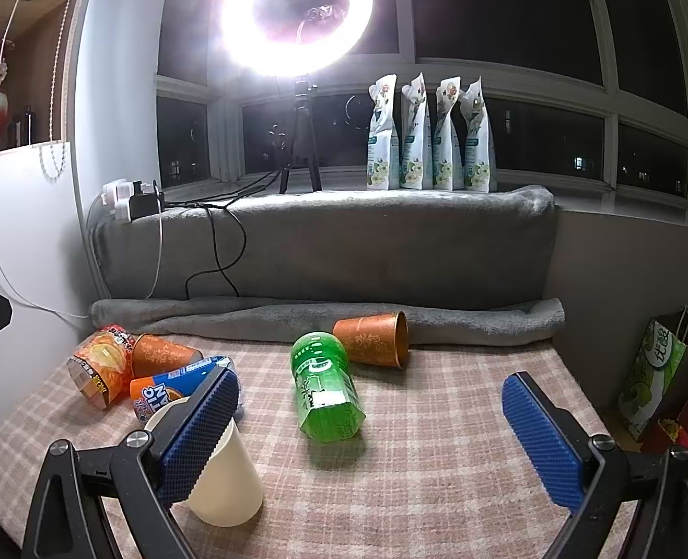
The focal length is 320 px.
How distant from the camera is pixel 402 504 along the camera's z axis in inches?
8.25

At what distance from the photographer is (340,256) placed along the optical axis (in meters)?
0.448

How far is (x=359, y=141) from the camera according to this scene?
1115 mm

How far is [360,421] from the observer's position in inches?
11.06

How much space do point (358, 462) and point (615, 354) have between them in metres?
0.537

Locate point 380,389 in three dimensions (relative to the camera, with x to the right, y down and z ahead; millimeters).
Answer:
(41, 126, 351)

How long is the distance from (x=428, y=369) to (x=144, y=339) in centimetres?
36.0

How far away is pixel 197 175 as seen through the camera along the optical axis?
42.08 inches

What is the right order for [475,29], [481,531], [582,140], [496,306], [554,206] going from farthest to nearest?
[582,140] → [475,29] → [496,306] → [554,206] → [481,531]

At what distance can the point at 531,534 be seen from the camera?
154 mm

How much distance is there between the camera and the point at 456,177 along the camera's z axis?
21.52 inches

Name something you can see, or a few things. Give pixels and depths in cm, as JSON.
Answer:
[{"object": "green bottle", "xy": [327, 387], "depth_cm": 28.3}, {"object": "orange snack cup", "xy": [100, 364], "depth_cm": 29.8}, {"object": "grey roll", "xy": [470, 324], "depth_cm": 39.2}, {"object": "grey rolled blanket", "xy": [314, 317], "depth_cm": 44.3}]

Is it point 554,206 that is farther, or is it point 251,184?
point 251,184

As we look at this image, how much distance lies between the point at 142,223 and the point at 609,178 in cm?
154.7

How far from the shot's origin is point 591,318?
424mm

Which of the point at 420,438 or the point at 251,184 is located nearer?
the point at 420,438

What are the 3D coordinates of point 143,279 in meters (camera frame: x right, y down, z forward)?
(-0.374, -0.001, 0.516)

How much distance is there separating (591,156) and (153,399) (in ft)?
4.981
